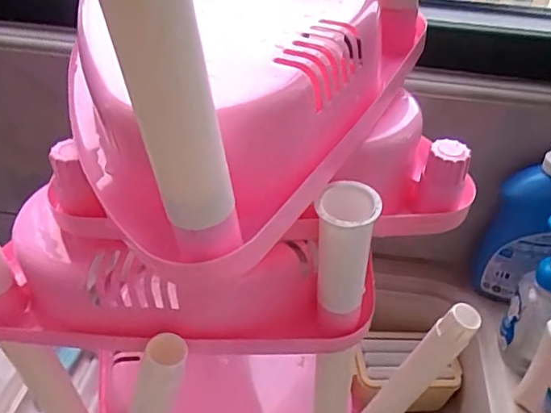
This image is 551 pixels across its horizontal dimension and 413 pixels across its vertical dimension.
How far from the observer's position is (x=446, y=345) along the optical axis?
435mm

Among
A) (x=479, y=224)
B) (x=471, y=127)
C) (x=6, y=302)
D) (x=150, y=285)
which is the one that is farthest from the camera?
(x=479, y=224)

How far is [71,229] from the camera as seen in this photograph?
35.0 centimetres

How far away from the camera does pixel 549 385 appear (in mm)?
495

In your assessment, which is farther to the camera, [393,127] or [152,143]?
[393,127]

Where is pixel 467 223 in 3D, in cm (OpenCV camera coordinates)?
(26.1, 2.4, 71.8)

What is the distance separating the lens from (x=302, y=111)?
269 millimetres

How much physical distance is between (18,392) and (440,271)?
1.699 feet

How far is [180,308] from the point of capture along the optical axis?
0.35 meters

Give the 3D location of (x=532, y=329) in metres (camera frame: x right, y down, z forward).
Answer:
(0.268, 0.128, 0.547)

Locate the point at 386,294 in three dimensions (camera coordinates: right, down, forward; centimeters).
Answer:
(14.5, 11.5, 69.6)

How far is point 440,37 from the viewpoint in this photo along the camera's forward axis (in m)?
0.64

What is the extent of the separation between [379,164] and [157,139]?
17.0cm

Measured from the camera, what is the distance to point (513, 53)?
653 millimetres

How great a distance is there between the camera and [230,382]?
1.799 ft

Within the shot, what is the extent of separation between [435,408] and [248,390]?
25.9 cm

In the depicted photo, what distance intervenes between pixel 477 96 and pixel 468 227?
0.659ft

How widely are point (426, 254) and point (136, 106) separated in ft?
1.99

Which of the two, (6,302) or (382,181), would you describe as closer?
(382,181)

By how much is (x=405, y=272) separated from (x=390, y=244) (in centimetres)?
4.3

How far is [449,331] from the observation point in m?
0.43

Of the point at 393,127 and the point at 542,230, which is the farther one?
the point at 542,230

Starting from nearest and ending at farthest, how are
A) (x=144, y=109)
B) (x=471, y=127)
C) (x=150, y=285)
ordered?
(x=144, y=109), (x=150, y=285), (x=471, y=127)
